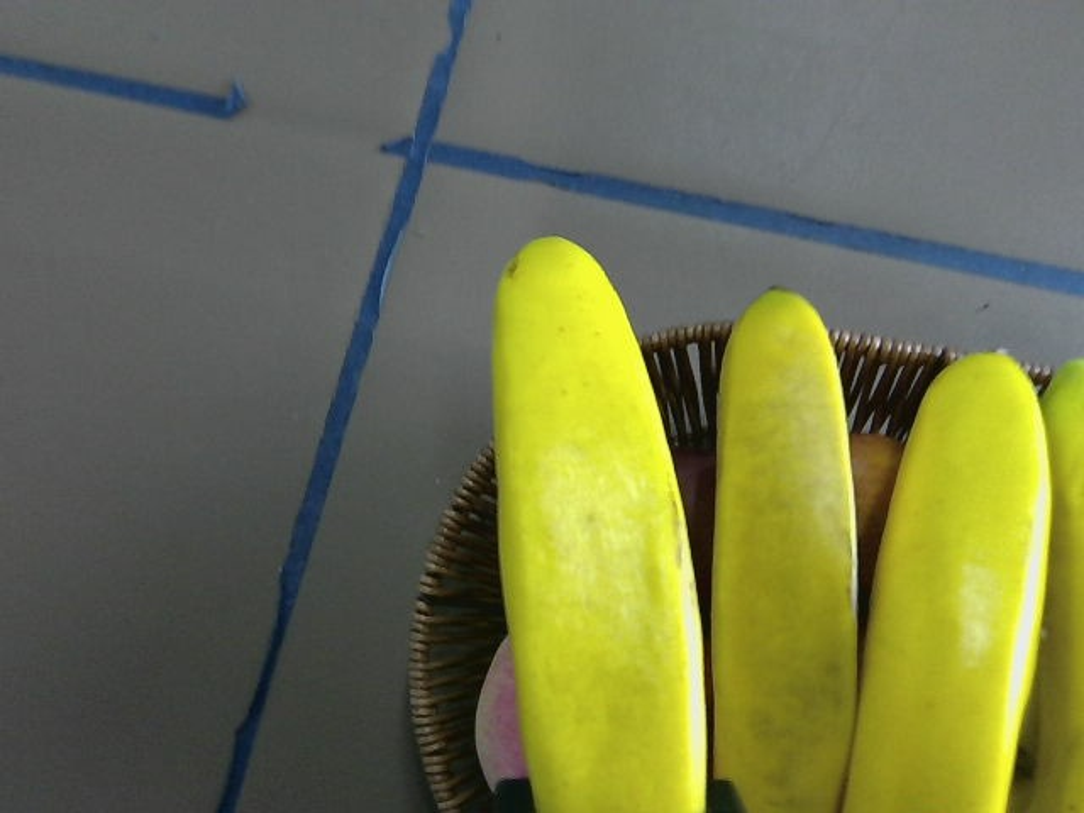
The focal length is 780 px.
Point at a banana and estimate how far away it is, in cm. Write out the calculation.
Location: (593, 542)
Edge pixels: (498, 542), (682, 517)
Size in the image = √((682 − 498)² + (542 − 517)²) = 186 px
Actual size ≈ 3.4 cm
Distance from the camera = focal length × actual size / size in the image = 780 × 3.4 / 186 = 14.3 cm
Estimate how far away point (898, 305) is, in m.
0.314
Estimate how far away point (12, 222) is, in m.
0.368
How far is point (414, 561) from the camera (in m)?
0.324
